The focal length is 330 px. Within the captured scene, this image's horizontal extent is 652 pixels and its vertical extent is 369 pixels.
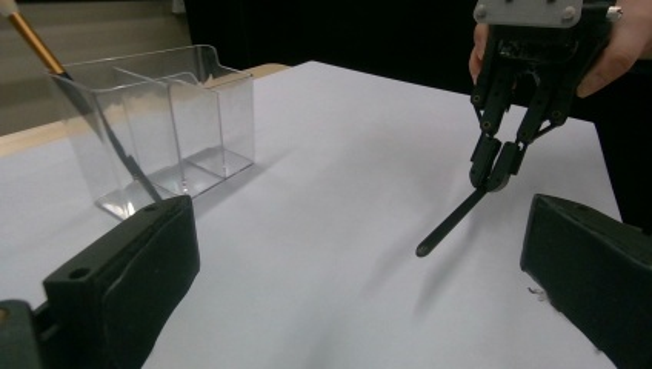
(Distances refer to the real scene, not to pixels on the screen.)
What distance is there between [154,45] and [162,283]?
1867 millimetres

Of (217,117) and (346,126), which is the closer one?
(217,117)

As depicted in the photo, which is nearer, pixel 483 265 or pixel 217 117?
pixel 483 265

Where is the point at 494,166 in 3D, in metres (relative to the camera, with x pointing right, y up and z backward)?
(0.128, 0.014, -0.254)

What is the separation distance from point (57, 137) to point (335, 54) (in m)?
1.16

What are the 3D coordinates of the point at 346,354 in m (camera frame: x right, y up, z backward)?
(0.010, -0.089, -0.173)

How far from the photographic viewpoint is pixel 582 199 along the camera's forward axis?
323mm

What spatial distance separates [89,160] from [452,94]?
53.4 centimetres

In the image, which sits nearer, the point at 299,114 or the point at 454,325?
the point at 454,325

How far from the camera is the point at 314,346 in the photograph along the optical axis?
6.90 inches

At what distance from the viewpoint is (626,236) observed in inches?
2.51

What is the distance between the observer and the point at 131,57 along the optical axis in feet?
0.80

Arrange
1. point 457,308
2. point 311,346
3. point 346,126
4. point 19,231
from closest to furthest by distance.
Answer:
point 311,346
point 457,308
point 19,231
point 346,126

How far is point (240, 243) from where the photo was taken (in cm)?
23.5

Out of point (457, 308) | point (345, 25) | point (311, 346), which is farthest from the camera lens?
point (345, 25)

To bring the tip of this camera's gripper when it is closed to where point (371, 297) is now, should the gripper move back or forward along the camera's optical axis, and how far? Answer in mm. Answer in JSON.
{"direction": "forward", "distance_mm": 92}

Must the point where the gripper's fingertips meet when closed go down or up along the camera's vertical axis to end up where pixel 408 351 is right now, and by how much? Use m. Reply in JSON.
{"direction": "down", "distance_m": 0.082}

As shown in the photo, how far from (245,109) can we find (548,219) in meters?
0.25

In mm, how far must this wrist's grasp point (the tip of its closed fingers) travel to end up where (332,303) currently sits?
107

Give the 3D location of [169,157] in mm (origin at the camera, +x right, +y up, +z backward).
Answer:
(-111, 19, -235)

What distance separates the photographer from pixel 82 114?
0.20 meters

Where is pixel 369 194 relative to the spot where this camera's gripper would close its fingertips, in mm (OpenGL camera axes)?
(29, -2, -186)

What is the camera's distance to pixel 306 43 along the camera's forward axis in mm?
1417

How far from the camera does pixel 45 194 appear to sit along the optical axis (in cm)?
26.1

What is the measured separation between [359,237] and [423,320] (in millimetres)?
76

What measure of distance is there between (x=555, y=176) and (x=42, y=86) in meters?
1.64

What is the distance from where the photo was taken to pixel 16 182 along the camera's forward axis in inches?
10.63
